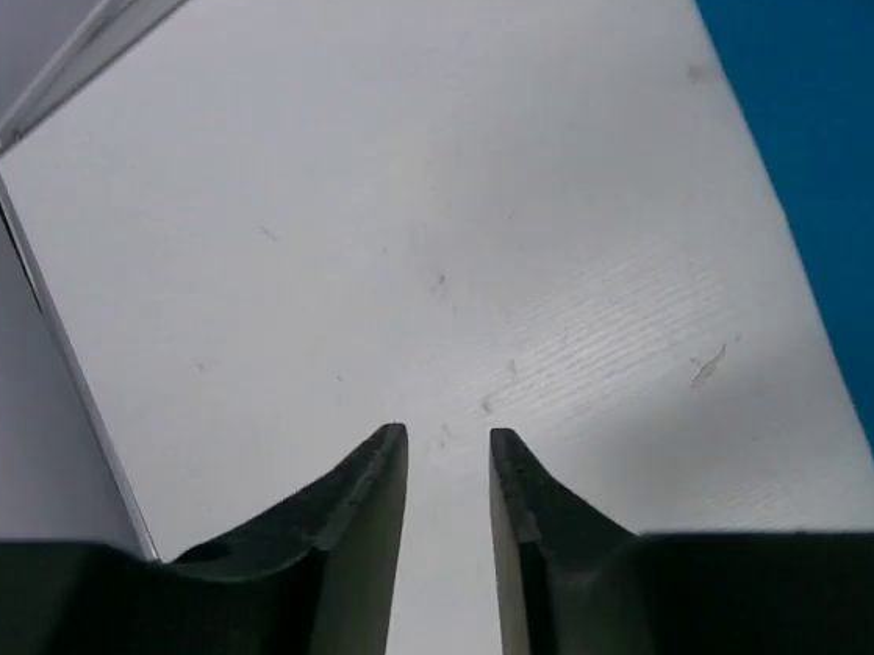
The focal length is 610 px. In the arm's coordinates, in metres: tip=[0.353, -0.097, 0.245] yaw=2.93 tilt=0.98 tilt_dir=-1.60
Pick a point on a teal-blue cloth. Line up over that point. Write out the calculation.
Teal-blue cloth: at (854, 74)
Spot straight below the gripper: (560, 421)
Gap right in the picture ≈ 0.157 m
Gap up in the picture ≈ 0.183 m
Picture right, in the arm's axes = (cos(yaw), sin(yaw)) = (cos(2.93), sin(2.93)) = (-0.978, 0.210)
Picture up, in the arm's axes = (-sin(yaw), cos(yaw)) = (-0.210, -0.978)
Move = gap right * picture right + gap up * picture up = 0.157 * (-0.978, 0.210) + 0.183 * (-0.210, -0.978) = (-0.192, -0.146) m
New position = tip + move = (0.353, -0.097) + (-0.192, -0.146) = (0.161, -0.243) m
Distance to move = sqrt((-0.192)^2 + (-0.146)^2) = 0.241 m
Lined up to begin with (within 0.02 m)? 0.241 >= 0.02, so no
